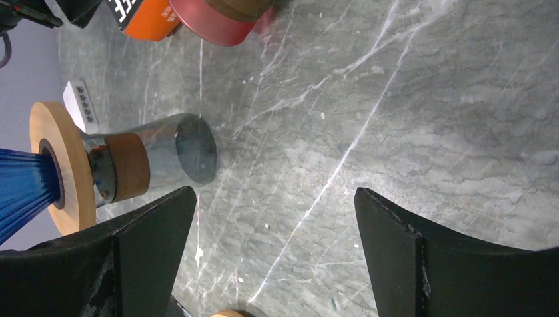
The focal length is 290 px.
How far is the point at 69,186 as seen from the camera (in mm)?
218

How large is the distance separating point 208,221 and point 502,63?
12.89 inches

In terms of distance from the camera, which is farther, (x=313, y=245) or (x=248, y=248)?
(x=248, y=248)

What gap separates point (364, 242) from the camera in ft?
0.430

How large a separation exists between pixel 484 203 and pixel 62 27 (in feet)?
2.431

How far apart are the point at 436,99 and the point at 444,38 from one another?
0.116 feet

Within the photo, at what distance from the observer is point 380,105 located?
200 millimetres

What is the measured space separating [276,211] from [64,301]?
0.226m

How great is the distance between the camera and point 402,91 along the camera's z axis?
189mm

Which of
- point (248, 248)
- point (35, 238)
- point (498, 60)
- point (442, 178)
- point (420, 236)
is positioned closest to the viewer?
point (420, 236)

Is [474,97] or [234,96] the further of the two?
[234,96]

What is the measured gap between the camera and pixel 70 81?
545 mm

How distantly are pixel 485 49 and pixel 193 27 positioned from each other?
0.192 meters

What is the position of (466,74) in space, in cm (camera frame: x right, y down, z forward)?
(10.9, -4.9, 16.4)

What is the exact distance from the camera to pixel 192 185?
347mm

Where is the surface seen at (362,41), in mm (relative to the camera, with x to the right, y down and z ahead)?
(58, -82, 199)

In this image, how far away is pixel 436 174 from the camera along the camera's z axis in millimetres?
185

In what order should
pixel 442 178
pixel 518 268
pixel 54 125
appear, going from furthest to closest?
1. pixel 54 125
2. pixel 442 178
3. pixel 518 268

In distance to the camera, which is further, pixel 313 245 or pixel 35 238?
pixel 35 238

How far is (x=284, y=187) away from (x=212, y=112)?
121 millimetres

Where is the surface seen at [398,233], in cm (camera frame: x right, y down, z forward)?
(3.8, 2.4, 9.1)

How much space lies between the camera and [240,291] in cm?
35.0

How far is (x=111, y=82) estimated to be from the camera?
0.475 metres
